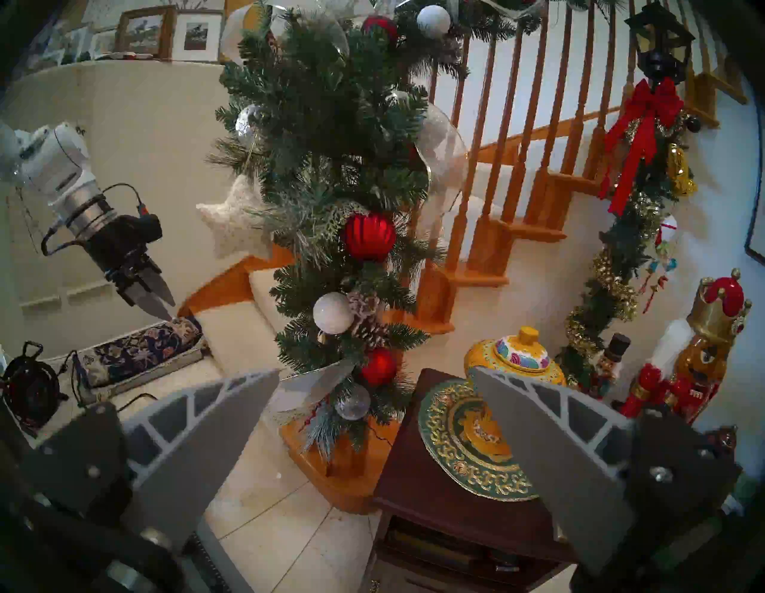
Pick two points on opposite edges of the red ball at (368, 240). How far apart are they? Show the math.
True size: about 6.3 cm
Edges: (367, 259), (371, 214)
Size in pixels = sqrt((371 - 367)^2 + (259 - 214)^2) = 45 px
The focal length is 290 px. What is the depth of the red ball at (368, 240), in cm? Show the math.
Depth = focal length * true size / size in pixels = 290 * 6.3 / 45 = 40.6 cm
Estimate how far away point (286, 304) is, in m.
0.52
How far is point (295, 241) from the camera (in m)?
0.38
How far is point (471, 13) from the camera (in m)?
0.50
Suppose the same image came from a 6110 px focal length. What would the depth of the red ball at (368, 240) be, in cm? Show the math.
Depth = focal length * true size / size in pixels = 6110 * 6.3 / 45 = 855.4 cm
